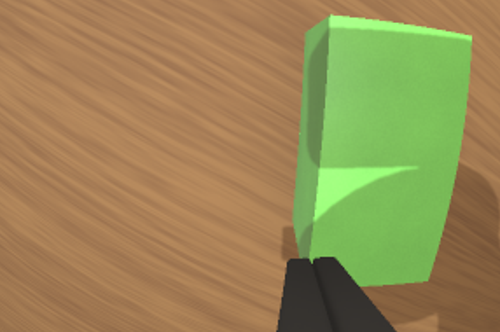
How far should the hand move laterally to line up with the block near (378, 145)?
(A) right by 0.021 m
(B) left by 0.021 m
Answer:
(A) right by 0.021 m
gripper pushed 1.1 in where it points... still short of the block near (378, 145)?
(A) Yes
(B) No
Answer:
(B) No
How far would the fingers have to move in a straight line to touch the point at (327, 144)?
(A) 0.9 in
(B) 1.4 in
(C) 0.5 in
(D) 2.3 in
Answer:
(B) 1.4 in
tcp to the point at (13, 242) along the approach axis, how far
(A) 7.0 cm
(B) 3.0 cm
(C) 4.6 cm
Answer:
(A) 7.0 cm
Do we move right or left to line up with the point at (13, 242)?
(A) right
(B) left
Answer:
(B) left
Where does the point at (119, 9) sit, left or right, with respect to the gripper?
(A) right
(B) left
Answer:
(B) left
